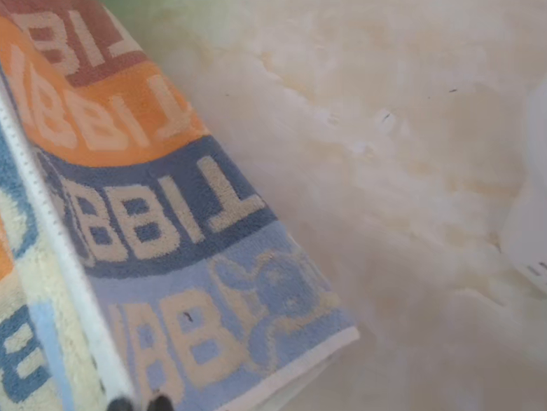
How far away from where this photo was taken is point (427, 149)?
12.72 inches

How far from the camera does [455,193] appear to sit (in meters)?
0.315

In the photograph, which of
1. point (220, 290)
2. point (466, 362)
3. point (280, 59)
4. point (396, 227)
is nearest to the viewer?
point (220, 290)

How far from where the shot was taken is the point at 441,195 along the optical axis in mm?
313

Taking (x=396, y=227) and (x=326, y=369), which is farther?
(x=396, y=227)

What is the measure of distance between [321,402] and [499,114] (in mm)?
200

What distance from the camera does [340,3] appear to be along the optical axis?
0.358 meters

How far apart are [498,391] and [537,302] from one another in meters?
0.051

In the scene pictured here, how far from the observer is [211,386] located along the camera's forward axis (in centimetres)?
22.7

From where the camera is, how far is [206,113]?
31.0cm

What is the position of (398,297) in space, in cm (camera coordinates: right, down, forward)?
(6.1, 4.4, 28.7)

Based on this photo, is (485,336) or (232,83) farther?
(232,83)

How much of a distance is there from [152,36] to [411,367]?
0.813ft

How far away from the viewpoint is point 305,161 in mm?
308

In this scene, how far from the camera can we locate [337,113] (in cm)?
32.4

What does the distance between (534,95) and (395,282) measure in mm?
114

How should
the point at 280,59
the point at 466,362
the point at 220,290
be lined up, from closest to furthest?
1. the point at 220,290
2. the point at 466,362
3. the point at 280,59

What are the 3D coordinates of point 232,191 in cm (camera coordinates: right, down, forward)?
(-2.5, -0.8, 27.8)

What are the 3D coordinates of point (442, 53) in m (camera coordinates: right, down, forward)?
(0.107, -0.097, 0.352)

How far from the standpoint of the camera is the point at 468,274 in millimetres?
298

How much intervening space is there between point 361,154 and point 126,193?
0.485 ft

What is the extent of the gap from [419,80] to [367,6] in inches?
2.58
